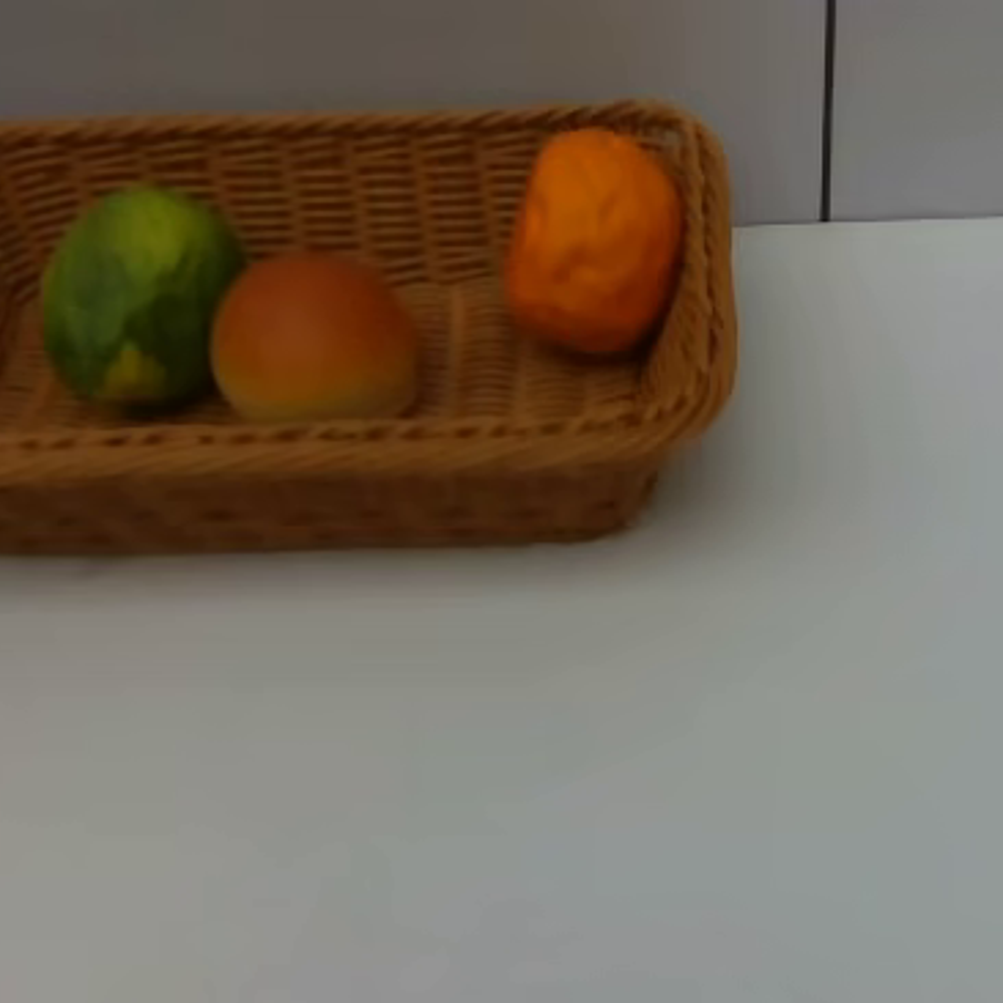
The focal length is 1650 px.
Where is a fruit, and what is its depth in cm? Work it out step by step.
Pixel: (601, 217)
Opposite edges: (568, 347), (627, 139)
Apparent size = √((627 - 568)² + (347 - 139)²) = 216 px
Actual size ≈ 7.2 cm
Depth = focal length · actual size / apparent size = 1650 · 7.2 / 216 = 55.0 cm
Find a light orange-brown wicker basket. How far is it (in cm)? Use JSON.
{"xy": [527, 439], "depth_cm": 48.2}
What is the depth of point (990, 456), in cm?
57.0
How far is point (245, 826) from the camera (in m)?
0.476
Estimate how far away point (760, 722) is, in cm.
49.3
